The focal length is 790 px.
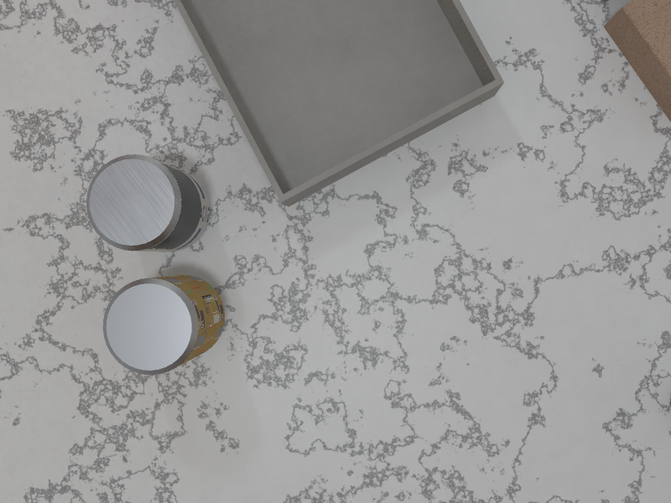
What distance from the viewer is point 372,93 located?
695mm

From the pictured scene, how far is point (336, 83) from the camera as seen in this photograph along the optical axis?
2.287ft

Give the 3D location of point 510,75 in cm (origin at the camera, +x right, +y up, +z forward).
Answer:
(15.4, 15.4, 69.1)

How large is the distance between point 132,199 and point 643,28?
42.7 centimetres

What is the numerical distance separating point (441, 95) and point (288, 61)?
13.9 centimetres

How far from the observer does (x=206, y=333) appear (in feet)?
2.072

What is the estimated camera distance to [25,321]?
28.15 inches

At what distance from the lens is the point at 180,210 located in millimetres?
601

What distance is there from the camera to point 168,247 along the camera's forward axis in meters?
0.646

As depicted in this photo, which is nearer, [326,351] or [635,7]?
[635,7]

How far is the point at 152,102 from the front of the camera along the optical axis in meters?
0.710

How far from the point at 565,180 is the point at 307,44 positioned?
257mm

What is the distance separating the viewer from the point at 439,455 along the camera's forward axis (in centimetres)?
69.2

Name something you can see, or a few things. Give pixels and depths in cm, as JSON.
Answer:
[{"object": "can", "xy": [163, 323], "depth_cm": 59.6}]

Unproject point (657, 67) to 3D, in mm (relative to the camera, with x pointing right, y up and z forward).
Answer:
(262, 150, 642)

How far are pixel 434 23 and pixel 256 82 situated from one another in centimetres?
16.6

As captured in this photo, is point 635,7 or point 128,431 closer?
point 635,7
